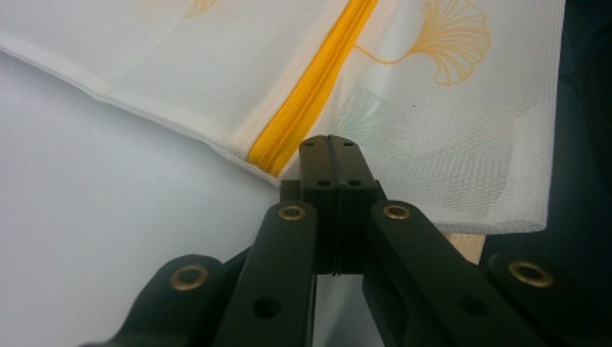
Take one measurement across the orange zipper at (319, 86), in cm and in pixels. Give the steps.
Actual size ≈ 1.4 cm
Edges: (302, 74), (330, 93)
Size in pixels = √((330 − 302)² + (93 − 74)²) = 34 px
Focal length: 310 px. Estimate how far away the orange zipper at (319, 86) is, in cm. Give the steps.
Depth = focal length × actual size ÷ size in pixels = 310 × 1.4 ÷ 34 = 12.8 cm
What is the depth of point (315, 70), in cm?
13.0
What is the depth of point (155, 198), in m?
0.11
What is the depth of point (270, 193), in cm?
11.2
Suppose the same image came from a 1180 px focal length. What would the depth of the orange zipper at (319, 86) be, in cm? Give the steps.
Depth = focal length × actual size ÷ size in pixels = 1180 × 1.4 ÷ 34 = 48.6 cm
